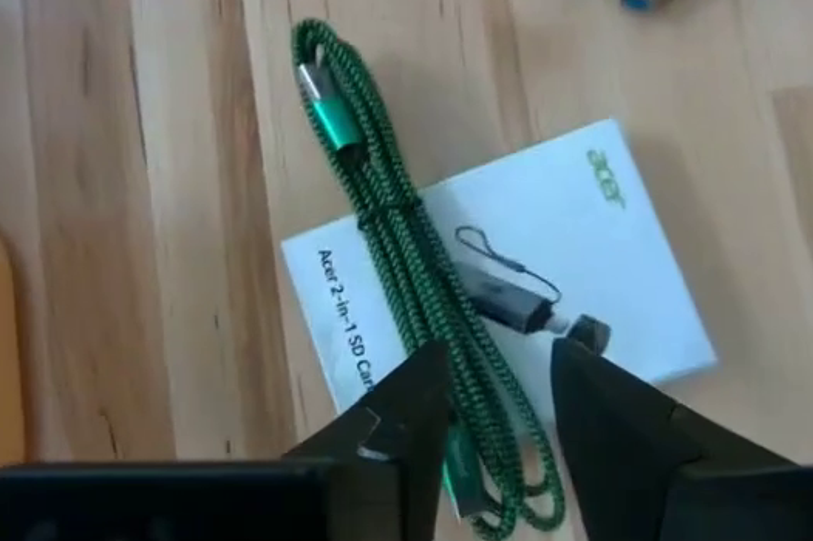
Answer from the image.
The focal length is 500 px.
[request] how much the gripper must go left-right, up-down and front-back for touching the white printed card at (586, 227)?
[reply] 2.8 centimetres to the right; 1.7 centimetres up; 5.6 centimetres forward.
